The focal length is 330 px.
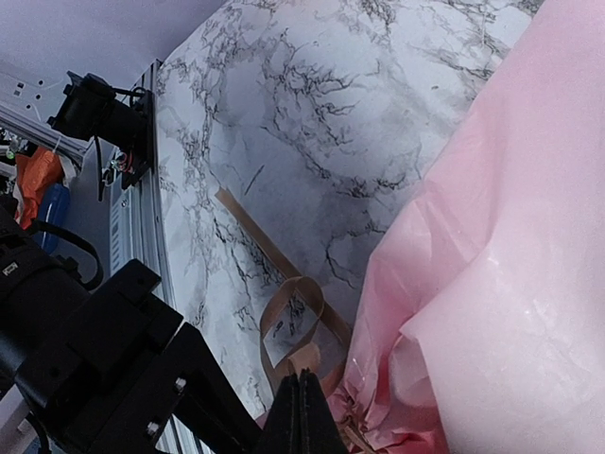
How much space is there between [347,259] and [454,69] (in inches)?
6.04

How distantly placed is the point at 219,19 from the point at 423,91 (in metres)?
0.41

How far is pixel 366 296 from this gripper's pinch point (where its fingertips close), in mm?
62

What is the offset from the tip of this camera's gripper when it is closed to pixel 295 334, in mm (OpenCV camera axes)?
(-1, 19, 108)

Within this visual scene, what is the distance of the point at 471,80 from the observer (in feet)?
0.60

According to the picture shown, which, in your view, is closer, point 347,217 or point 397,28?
point 347,217

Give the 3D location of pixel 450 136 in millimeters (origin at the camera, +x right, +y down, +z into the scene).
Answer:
(97, -55, 184)

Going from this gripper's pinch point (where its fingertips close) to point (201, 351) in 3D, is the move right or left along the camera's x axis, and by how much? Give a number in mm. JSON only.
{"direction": "left", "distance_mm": 38}

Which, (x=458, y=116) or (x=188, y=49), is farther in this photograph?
(x=188, y=49)

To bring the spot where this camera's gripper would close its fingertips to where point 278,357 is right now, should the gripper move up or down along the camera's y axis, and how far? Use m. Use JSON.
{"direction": "down", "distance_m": 0.036}

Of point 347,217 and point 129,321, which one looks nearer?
point 129,321

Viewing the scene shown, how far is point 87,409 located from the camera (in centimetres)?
7.5

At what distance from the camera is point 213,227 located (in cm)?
28.0

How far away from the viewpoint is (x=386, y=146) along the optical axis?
208 millimetres

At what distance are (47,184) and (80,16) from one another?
41.1 cm

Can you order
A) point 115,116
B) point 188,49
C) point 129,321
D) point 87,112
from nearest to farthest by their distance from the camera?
point 129,321 < point 87,112 < point 115,116 < point 188,49

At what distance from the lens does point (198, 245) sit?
11.18 inches

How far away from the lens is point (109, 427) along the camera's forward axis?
0.07m

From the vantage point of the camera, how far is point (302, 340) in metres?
0.20

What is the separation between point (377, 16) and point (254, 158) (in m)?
0.18

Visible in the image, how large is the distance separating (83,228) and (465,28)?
60.6 centimetres

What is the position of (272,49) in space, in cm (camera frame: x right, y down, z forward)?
(-2.4, -19.3, 32.6)

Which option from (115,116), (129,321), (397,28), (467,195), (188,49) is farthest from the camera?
(188,49)

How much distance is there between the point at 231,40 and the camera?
39.6cm

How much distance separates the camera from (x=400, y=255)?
142 mm

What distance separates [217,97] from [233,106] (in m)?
0.04

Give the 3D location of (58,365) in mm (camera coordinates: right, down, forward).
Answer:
(-64, 38, 67)
